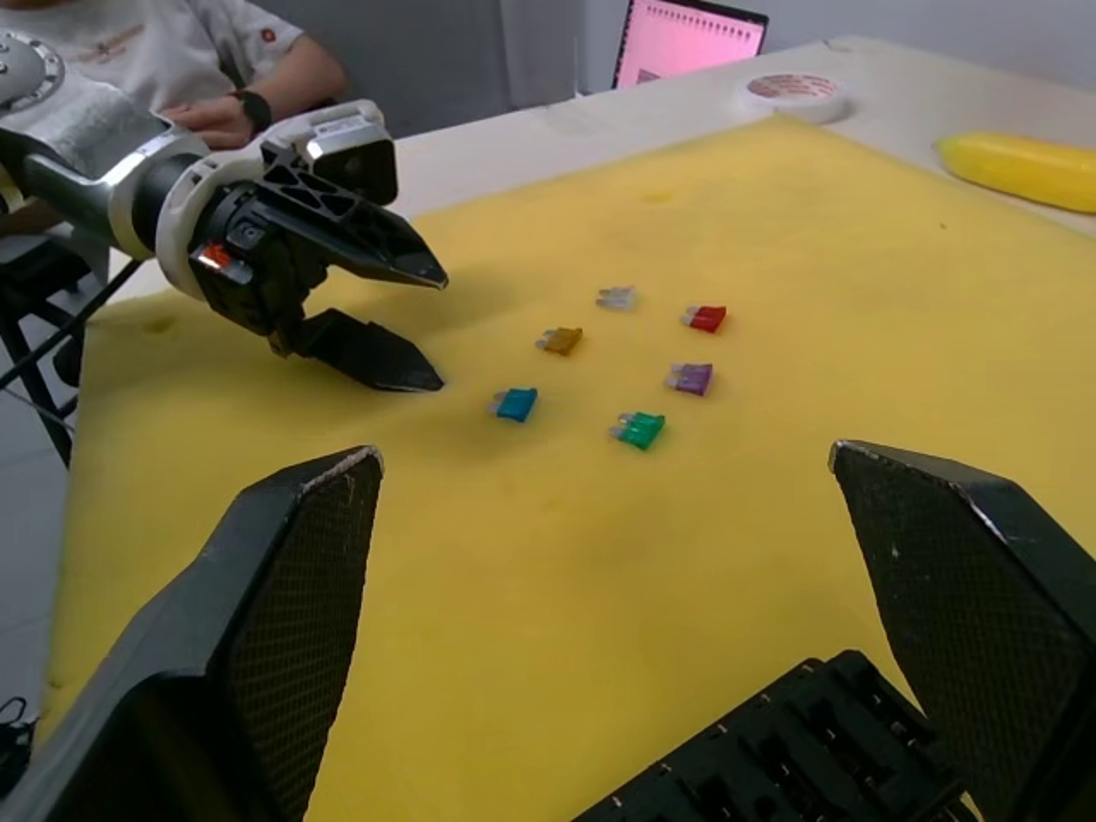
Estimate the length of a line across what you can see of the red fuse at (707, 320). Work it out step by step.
Real span: about 2.1 cm
Opposite edges: (682, 320), (725, 320)
Span in the image = 725 - 682 = 43 px
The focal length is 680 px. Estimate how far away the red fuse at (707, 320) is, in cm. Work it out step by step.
Depth = focal length * real span / span in the image = 680 * 2.1 / 43 = 33.2 cm
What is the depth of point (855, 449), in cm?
9.9
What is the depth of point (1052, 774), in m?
0.061
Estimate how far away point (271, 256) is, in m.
0.270
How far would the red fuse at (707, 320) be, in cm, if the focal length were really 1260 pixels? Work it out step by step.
Depth = focal length * real span / span in the image = 1260 * 2.1 / 43 = 61.5 cm
